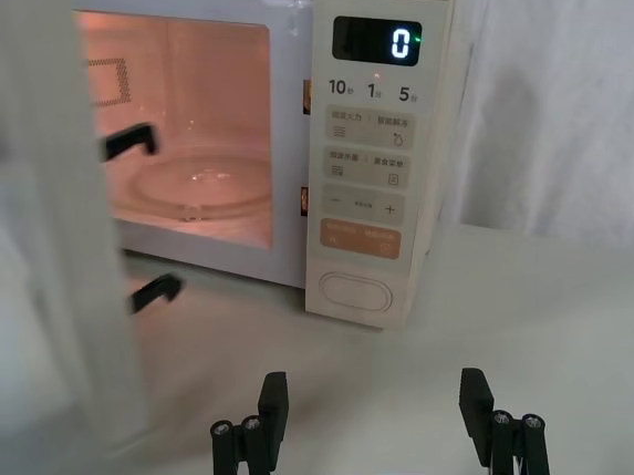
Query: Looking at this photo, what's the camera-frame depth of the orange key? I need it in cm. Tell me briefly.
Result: About 31.3 cm.
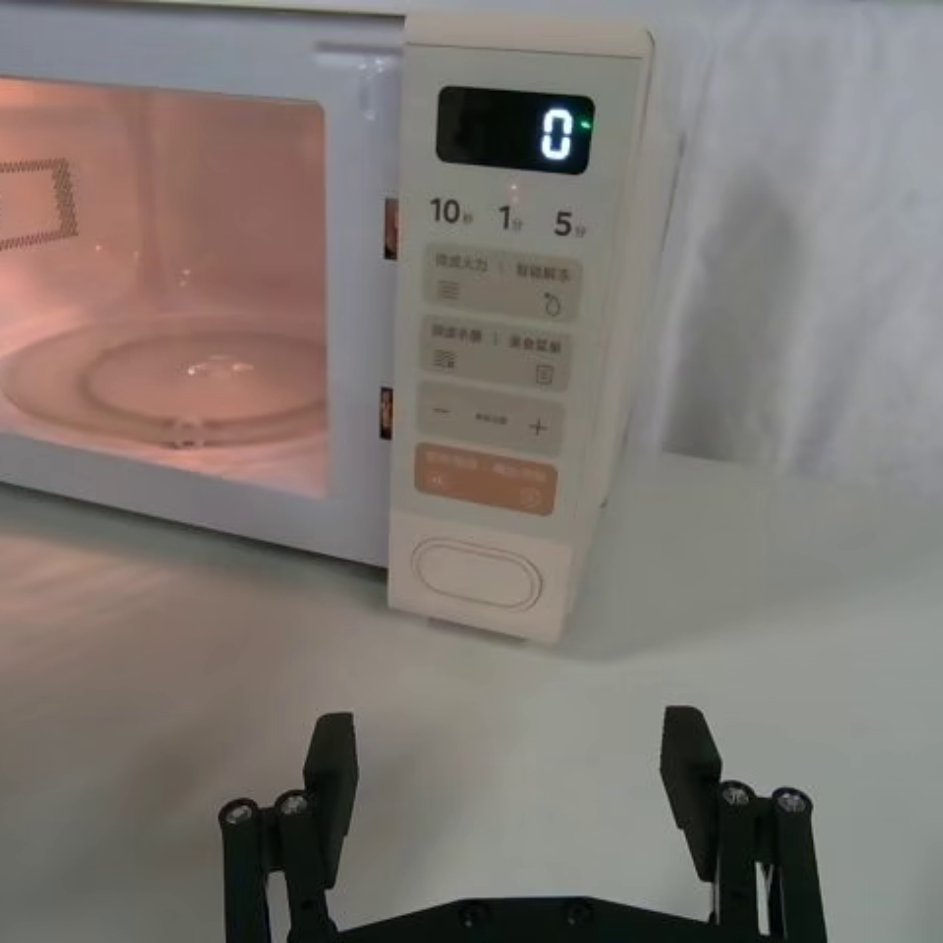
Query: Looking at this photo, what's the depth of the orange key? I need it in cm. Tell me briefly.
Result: About 31.5 cm.
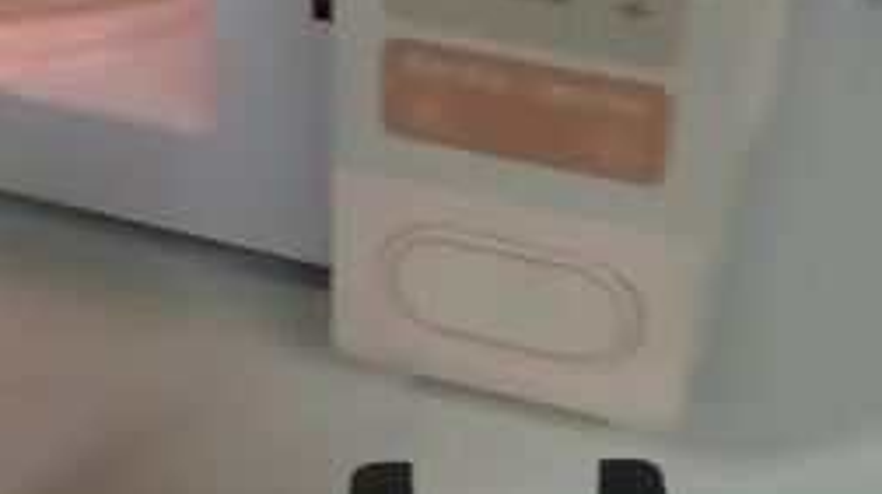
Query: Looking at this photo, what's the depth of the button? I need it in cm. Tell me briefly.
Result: About 29.5 cm.
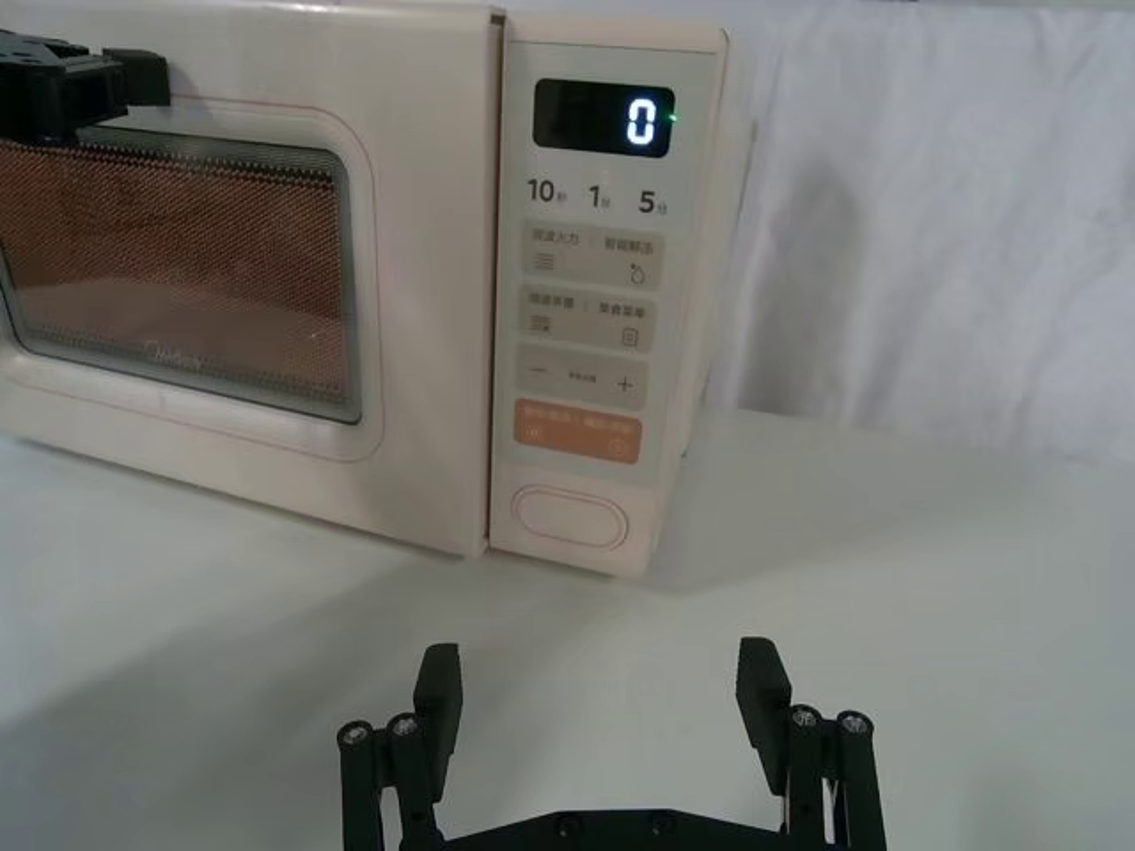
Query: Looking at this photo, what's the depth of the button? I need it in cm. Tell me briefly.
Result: About 33.7 cm.
